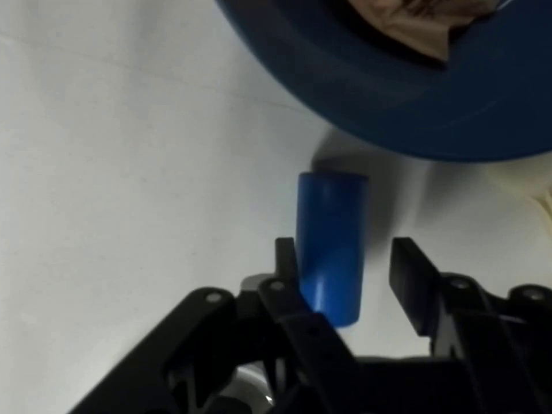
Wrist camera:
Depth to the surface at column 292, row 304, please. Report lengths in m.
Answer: The camera is 0.115 m from the surface at column 292, row 304.
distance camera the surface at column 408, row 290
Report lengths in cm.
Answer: Approximately 14.8 cm.
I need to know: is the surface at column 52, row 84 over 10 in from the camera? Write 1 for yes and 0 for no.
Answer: 0
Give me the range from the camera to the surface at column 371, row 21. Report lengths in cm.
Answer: About 14.7 cm from the camera.
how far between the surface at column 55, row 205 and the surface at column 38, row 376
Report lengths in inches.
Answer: Around 4.0 in, point to point.
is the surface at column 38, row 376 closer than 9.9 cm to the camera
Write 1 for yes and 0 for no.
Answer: 0
